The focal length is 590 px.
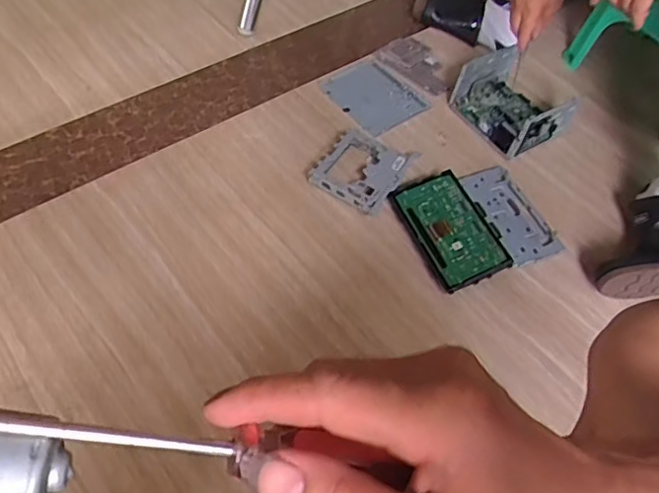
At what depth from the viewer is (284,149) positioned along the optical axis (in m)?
1.037

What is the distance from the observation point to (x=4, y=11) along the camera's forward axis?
1178mm

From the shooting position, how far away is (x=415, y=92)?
1.110 metres

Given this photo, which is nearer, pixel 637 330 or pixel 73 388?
pixel 637 330

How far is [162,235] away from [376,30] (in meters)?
0.623

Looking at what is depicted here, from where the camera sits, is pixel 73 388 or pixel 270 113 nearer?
pixel 73 388

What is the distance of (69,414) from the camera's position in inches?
29.77

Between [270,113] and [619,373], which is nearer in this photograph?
[619,373]

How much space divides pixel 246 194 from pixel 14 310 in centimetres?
38.0

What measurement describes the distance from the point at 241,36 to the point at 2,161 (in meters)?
0.504

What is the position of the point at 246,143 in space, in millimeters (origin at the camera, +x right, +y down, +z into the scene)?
(-147, -181, 1046)

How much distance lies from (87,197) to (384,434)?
869 mm

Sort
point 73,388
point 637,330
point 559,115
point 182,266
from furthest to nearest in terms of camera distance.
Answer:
1. point 559,115
2. point 182,266
3. point 73,388
4. point 637,330

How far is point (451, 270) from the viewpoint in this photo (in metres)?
0.908

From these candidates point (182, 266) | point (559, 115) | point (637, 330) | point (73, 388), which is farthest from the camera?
point (559, 115)

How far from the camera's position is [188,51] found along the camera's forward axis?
1.159 m

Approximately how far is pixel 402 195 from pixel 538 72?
0.415m

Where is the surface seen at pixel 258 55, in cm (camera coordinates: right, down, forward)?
(-13.7, -37.0, 115.3)

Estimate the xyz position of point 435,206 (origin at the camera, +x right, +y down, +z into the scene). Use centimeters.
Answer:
(16.9, -6.4, 95.0)

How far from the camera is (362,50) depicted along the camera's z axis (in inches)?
46.69

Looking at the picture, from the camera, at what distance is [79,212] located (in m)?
0.930

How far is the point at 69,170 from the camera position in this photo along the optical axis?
97.9cm

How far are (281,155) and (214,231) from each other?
0.187m
